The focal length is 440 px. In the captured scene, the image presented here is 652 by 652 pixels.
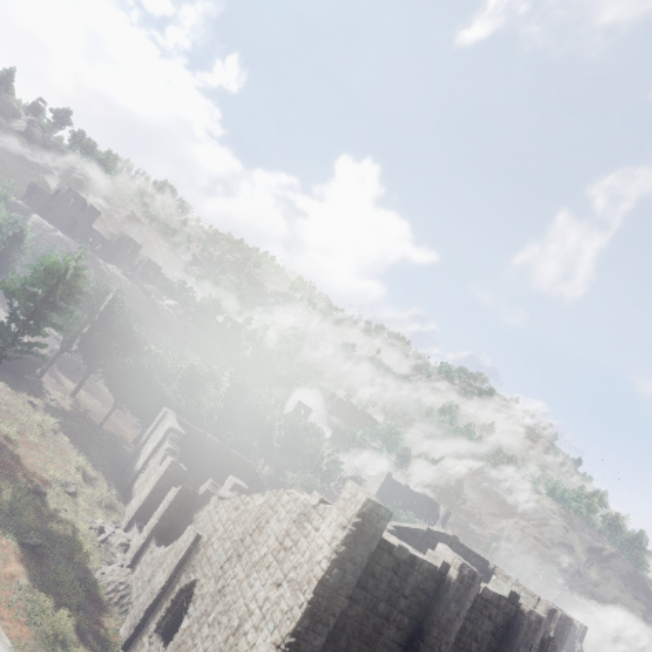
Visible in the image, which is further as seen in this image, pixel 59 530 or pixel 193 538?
pixel 59 530

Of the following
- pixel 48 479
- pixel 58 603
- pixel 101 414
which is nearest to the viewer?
pixel 58 603

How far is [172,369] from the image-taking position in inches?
2017

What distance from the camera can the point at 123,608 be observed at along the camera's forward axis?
23.4 meters

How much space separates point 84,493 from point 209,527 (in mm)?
13565

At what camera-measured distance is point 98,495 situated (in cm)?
3123

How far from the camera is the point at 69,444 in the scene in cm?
3466

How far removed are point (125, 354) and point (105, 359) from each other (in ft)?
13.6

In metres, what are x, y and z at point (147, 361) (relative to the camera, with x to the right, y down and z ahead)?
(-19.50, 3.73, 46.67)

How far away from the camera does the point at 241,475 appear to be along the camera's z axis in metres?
44.3

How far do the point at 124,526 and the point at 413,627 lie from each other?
71.9ft

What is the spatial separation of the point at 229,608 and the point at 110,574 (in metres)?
11.2

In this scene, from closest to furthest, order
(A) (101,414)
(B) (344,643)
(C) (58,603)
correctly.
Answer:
(B) (344,643), (C) (58,603), (A) (101,414)

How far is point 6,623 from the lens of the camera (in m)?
17.3

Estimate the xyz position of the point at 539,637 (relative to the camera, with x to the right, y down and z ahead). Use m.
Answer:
(8.27, 12.18, 19.08)

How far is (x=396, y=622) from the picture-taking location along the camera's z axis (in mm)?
16440

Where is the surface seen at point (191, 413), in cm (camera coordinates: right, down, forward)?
(-1468, 930, 4721)

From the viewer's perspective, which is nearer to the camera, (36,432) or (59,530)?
(59,530)

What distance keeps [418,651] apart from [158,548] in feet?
51.0

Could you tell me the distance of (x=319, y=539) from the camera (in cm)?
1555

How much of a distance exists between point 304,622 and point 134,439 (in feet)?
137

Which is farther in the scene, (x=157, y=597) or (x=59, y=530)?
(x=59, y=530)

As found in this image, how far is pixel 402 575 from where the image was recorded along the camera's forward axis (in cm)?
1639
